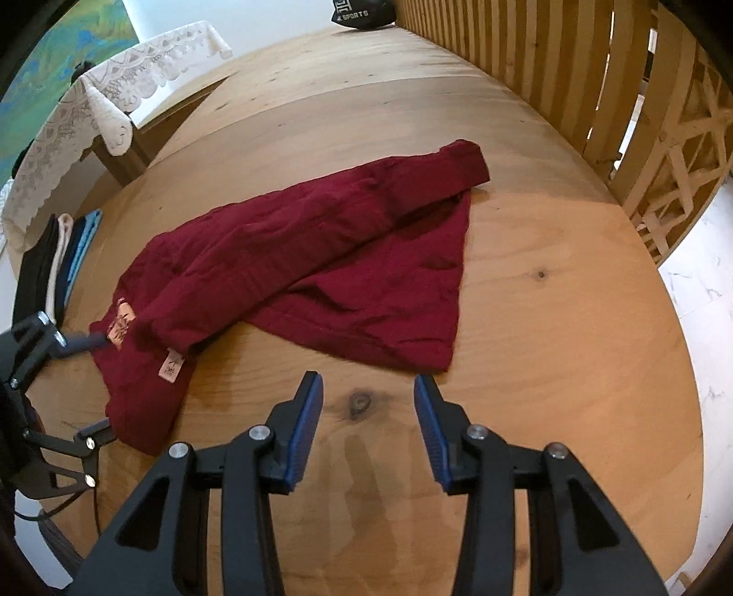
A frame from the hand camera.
- The spot at pixel <437, 400> nearer to the lens than the spot at pixel <267, 151>? (Y/N)
= Y
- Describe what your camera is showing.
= A dark red garment lies partly folded on a wooden surface in front of my gripper, with another gripper at the left and wooden slats and a white lace cloth in the background.
- Does the spot at pixel <530, 162> appear closer to the camera than the point @ <572, 322> in this picture? (Y/N)
= N
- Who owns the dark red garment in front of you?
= I can't tell from the photo.
- Compute the depth of the pink tag @ <170, 366> in camera coordinates. [cm]
= 15.9
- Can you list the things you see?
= I see a dark red garment, a wooden surface, a row of folded cloths, a white lace cloth, a black bag-like item, wooden slats and robot grippers.
- Give the depth of the dark red shirt @ <316, 258> relative to the camera. [cm]
= 18.2
